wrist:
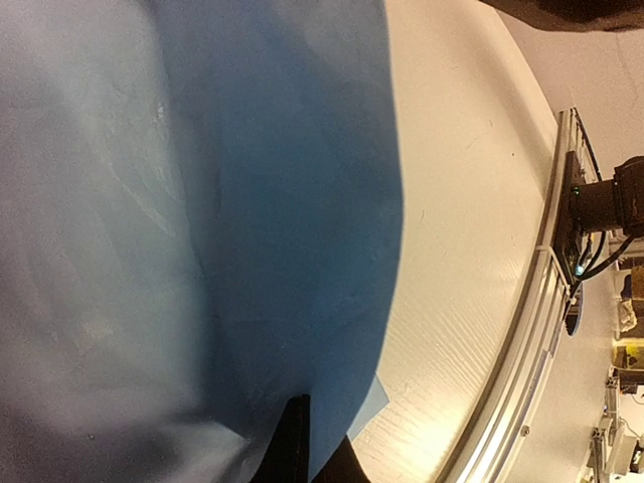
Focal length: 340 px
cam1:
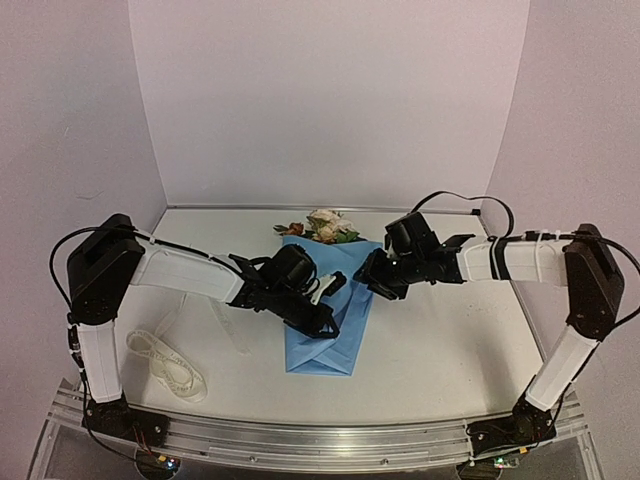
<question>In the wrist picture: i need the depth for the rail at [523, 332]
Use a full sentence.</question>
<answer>The camera sees the rail at [523, 332] at a depth of 25.9 cm.</answer>
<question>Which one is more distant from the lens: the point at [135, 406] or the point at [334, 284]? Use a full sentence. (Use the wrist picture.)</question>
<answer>Measured from the camera, the farther of the point at [135, 406] and the point at [334, 284] is the point at [334, 284].</answer>
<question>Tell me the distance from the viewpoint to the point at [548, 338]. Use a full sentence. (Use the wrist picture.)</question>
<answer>In camera coordinates, the point at [548, 338] has a depth of 28.5 cm.</answer>
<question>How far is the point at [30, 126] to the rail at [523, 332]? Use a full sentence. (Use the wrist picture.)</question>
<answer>Measured point to point, the point at [30, 126] and the rail at [523, 332] are 36.4 cm apart.</answer>
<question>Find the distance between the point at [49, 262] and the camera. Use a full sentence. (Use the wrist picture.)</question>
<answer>The distance between the lens and the point at [49, 262] is 10.1 cm.</answer>
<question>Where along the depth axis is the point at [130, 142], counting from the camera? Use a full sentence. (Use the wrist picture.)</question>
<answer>Measured from the camera, the point at [130, 142] is 12.2 cm away.</answer>
